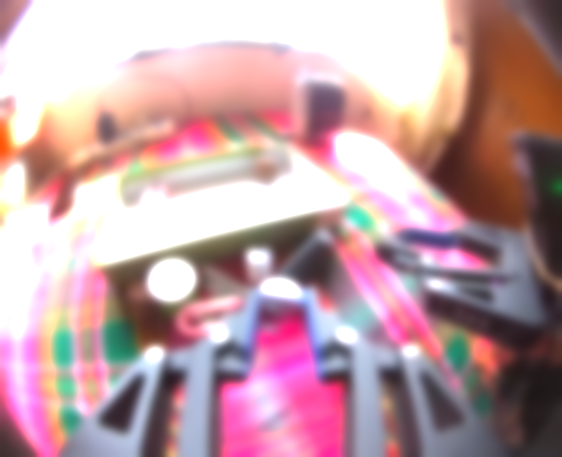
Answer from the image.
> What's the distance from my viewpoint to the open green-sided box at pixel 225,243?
0.172m
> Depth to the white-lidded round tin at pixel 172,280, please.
0.134m
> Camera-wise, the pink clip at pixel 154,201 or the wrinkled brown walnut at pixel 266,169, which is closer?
The pink clip
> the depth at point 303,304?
0.109m
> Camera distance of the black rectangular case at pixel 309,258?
0.168m
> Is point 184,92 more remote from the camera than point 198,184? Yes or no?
Yes
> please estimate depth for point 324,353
0.070m
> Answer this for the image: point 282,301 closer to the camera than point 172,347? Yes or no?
Yes
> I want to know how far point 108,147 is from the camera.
0.306m
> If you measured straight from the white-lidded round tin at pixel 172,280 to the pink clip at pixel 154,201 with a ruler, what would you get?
0.135m
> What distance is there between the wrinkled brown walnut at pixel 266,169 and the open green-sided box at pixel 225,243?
0.128m
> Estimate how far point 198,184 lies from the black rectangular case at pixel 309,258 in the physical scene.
0.178m
